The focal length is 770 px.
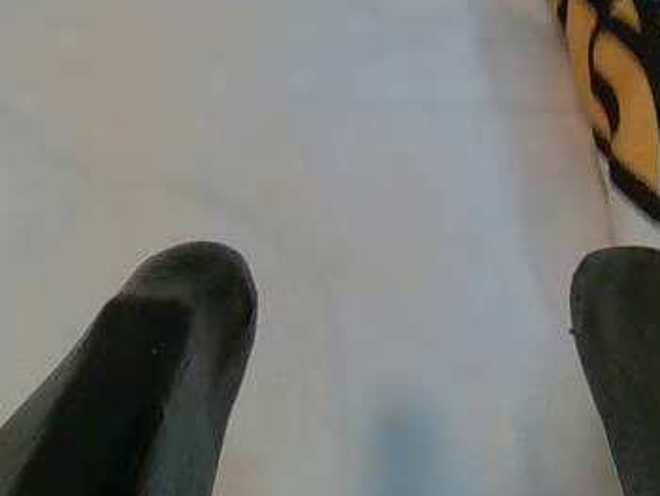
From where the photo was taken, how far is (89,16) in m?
0.292

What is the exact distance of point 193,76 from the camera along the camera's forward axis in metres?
0.274

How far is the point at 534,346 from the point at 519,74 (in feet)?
0.315

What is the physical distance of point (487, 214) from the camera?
0.769ft

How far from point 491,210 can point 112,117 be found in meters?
0.135

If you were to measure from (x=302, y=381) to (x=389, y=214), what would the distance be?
59 mm

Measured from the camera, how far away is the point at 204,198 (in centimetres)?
24.9

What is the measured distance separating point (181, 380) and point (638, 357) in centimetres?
5.0

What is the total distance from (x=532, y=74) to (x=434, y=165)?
0.048 metres

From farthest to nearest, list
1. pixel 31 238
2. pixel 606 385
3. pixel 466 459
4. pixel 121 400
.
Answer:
pixel 31 238, pixel 466 459, pixel 606 385, pixel 121 400

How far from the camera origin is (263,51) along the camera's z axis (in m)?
0.275

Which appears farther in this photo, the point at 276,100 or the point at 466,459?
the point at 276,100

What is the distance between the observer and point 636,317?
0.286ft

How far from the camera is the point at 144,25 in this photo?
0.943ft

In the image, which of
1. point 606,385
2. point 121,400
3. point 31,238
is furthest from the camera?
point 31,238

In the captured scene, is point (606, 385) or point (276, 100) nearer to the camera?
point (606, 385)

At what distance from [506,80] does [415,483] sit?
5.31 inches

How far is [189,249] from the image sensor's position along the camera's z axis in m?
0.105

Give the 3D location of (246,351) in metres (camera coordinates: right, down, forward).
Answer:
(-0.012, 0.014, 0.109)

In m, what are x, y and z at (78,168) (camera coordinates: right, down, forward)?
(-0.085, -0.027, 0.260)

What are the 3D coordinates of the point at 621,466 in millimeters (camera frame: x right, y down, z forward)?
(36, 27, 95)

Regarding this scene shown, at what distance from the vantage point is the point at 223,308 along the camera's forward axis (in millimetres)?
91

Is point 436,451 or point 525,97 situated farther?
point 525,97
